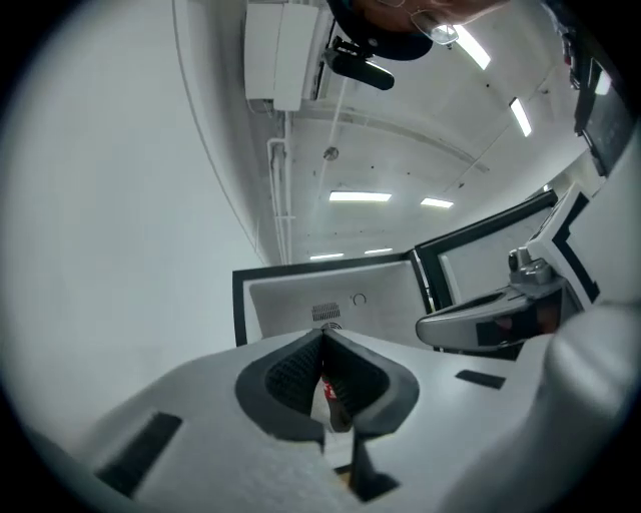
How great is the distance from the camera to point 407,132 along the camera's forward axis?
1.90m

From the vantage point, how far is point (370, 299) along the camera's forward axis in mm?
445

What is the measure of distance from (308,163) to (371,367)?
3153 millimetres

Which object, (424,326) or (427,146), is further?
(427,146)

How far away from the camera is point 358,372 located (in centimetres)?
6.9

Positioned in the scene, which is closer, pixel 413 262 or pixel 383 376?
pixel 383 376

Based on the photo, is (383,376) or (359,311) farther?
(359,311)

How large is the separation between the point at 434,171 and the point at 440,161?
31.8cm

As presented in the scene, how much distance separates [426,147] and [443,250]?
3.54m

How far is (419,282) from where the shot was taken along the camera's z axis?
0.38 m

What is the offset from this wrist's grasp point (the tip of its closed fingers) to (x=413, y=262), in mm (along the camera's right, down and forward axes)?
(257, -37, 291)

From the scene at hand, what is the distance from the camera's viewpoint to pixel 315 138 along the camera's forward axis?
2.16 meters

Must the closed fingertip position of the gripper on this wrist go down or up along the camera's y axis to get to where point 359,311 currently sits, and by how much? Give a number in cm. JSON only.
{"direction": "down", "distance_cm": 10.9}

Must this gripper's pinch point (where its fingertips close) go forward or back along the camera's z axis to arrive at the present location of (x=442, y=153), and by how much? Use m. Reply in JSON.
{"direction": "forward", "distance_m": 2.317}

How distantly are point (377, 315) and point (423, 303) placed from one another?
5.54 inches

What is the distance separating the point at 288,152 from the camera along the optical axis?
1615mm

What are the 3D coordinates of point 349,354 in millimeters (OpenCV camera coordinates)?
(15, 55, 76)

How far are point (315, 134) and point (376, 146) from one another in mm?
1171

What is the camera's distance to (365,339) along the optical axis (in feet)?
0.28

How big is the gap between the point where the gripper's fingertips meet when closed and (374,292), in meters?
0.38

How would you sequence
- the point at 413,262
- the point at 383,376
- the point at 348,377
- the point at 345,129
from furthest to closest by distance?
the point at 345,129, the point at 413,262, the point at 348,377, the point at 383,376

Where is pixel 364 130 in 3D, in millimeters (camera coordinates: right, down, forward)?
(720, -2153, 2099)

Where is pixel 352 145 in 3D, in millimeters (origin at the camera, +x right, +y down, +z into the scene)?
(549, -2022, 2374)

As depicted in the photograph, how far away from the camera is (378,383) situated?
0.184ft

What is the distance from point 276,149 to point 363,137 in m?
1.66

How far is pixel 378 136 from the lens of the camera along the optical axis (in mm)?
2203

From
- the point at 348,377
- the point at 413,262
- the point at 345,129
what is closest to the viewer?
the point at 348,377
